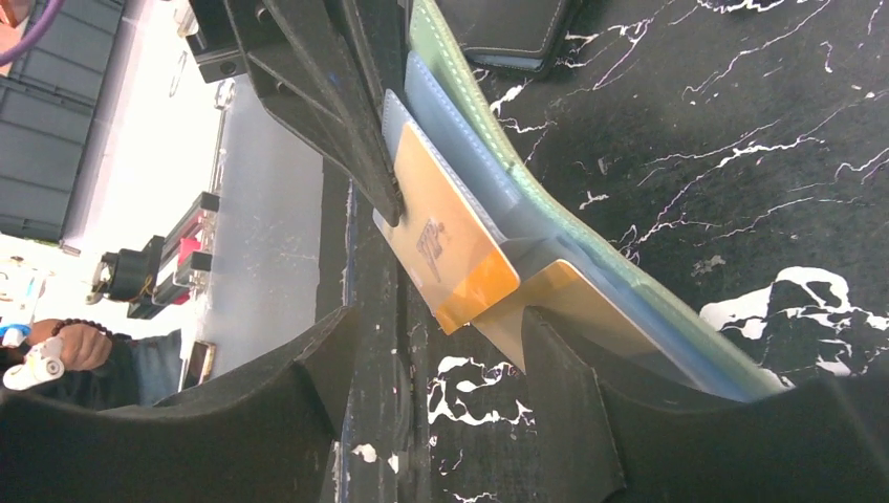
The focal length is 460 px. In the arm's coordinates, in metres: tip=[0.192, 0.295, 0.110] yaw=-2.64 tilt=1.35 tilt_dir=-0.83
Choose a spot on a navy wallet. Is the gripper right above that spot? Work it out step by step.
Navy wallet: at (515, 29)
Going straight down, the gripper lands at: (455, 317)
Offset right in the image: about -0.010 m, ignoring height (the point only appears right of the landing spot because of the viewpoint)
Offset up in the image: about 0.189 m
Image right, in the arm's axes = (cos(yaw), sin(yaw)) = (cos(-2.64), sin(-2.64)) = (-0.877, -0.481)
Image up, in the arm's axes = (-sin(yaw), cos(yaw)) = (0.481, -0.877)
Move = offset right * image right + offset up * image up = -0.010 * (-0.877, -0.481) + 0.189 * (0.481, -0.877) = (0.100, -0.161) m
New position = tip + move = (0.192, 0.295) + (0.100, -0.161) = (0.292, 0.134) m
Length of the move = sqrt(0.100^2 + (-0.161)^2) = 0.190 m
Lined up (within 0.02 m)? 0.190 >= 0.02, so no
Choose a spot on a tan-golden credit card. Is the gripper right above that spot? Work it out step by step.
Tan-golden credit card: at (446, 239)
Going straight down, the gripper lands at: (455, 317)
Offset right in the image: about 0.016 m
Offset up in the image: about 0.019 m
Image right, in the arm's axes = (cos(yaw), sin(yaw)) = (cos(-2.64), sin(-2.64)) = (-0.877, -0.481)
Image up, in the arm's axes = (-sin(yaw), cos(yaw)) = (0.481, -0.877)
Move = offset right * image right + offset up * image up = 0.016 * (-0.877, -0.481) + 0.019 * (0.481, -0.877) = (-0.005, -0.024) m
New position = tip + move = (0.192, 0.295) + (-0.005, -0.024) = (0.187, 0.271) m
Length of the move = sqrt((-0.005)^2 + (-0.024)^2) = 0.025 m
Lined up (within 0.02 m)? 0.025 >= 0.02, so no
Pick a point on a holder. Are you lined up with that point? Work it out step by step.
Holder: at (587, 247)
Going straight down, the gripper lands at: (455, 317)
Offset right in the image: about 0.056 m
Offset up in the image: about 0.007 m
Image right, in the arm's axes = (cos(yaw), sin(yaw)) = (cos(-2.64), sin(-2.64)) = (-0.877, -0.481)
Image up, in the arm's axes = (-sin(yaw), cos(yaw)) = (0.481, -0.877)
Move = offset right * image right + offset up * image up = 0.056 * (-0.877, -0.481) + 0.007 * (0.481, -0.877) = (-0.046, -0.033) m
New position = tip + move = (0.192, 0.295) + (-0.046, -0.033) = (0.146, 0.262) m
Length of the move = sqrt((-0.046)^2 + (-0.033)^2) = 0.057 m
Lined up (within 0.02 m)? 0.057 >= 0.02, so no
